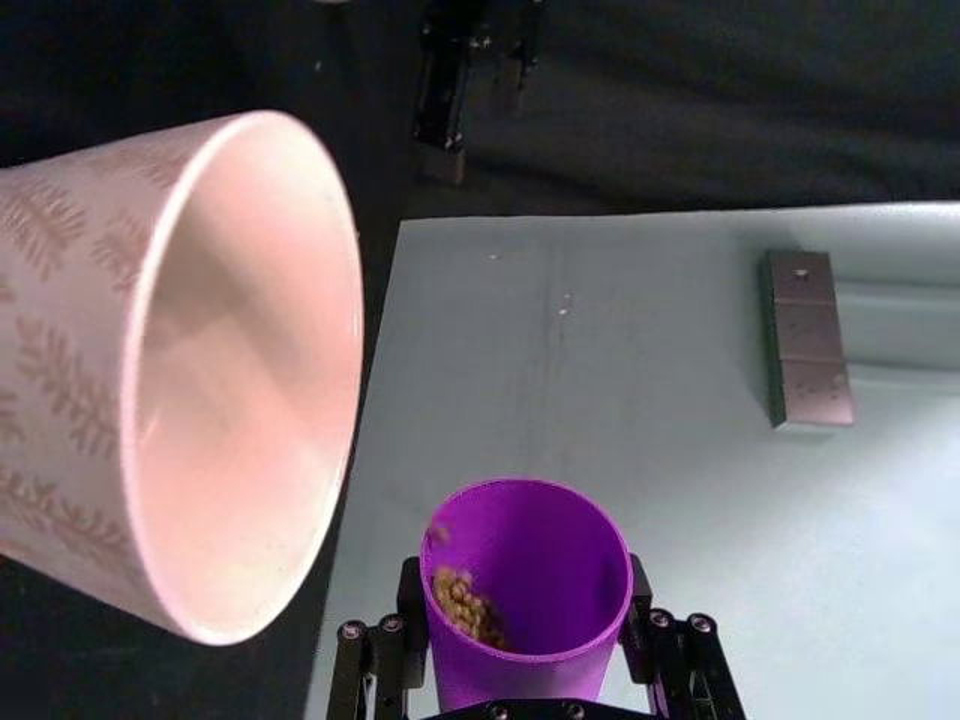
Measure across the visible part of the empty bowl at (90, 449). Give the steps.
True size ≈ 9.8 cm
Opposite edges: (182, 126), (182, 636)
Size in pixels = 636 - 126 = 510 px
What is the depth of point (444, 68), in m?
0.258
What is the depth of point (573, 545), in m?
0.156
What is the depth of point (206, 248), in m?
0.192
